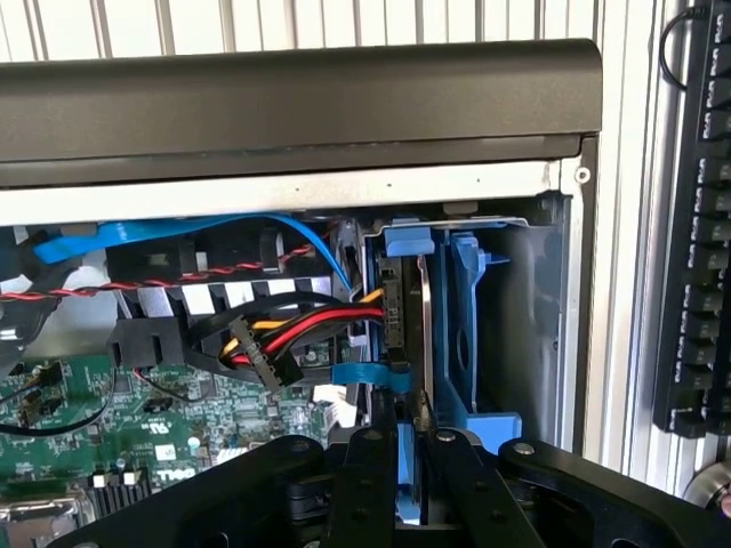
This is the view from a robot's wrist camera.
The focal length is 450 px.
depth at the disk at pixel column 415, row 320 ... 7 inches
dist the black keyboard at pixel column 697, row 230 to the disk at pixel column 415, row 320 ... 10 inches
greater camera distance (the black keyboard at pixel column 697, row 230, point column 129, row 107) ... the black keyboard at pixel column 697, row 230
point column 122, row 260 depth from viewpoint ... 8 inches
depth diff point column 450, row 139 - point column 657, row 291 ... -8 inches
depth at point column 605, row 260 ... 13 inches
